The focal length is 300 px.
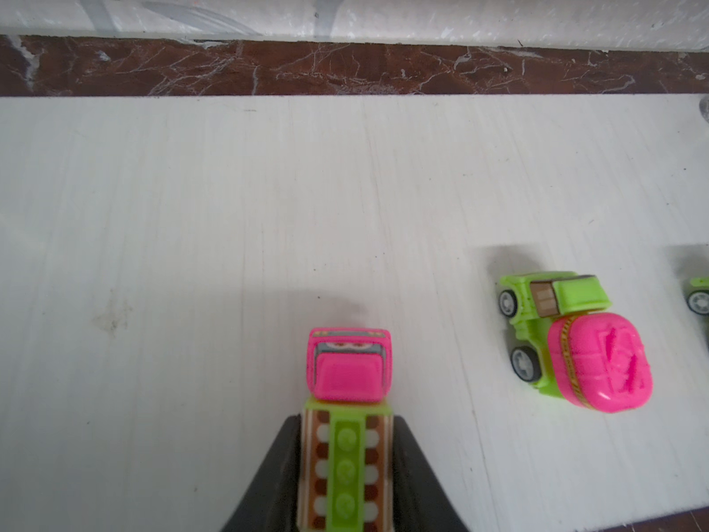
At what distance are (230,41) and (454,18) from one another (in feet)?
0.736

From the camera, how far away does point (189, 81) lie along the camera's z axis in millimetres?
243

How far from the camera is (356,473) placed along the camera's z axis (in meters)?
0.077

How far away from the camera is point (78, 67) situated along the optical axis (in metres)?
0.237

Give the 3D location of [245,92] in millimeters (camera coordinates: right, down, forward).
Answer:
(-90, -135, 246)

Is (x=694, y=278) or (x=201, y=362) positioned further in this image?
(x=694, y=278)

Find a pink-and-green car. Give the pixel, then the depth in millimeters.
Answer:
[579,340], 99 millimeters

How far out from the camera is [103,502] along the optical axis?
96 mm

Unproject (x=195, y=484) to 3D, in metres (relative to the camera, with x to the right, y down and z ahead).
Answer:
(-0.054, 0.070, 0.101)

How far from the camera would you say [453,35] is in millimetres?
320

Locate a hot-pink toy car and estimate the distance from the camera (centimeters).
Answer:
(347, 368), 8.6 centimeters

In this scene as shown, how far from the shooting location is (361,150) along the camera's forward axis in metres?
0.156

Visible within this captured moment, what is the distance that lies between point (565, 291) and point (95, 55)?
364 mm

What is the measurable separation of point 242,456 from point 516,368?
0.363 ft

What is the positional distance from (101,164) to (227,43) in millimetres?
189

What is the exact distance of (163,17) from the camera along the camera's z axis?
0.899ft

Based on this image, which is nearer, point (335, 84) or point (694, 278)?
point (694, 278)

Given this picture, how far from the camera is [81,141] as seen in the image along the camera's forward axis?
14.1cm

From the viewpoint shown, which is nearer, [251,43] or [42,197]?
[42,197]
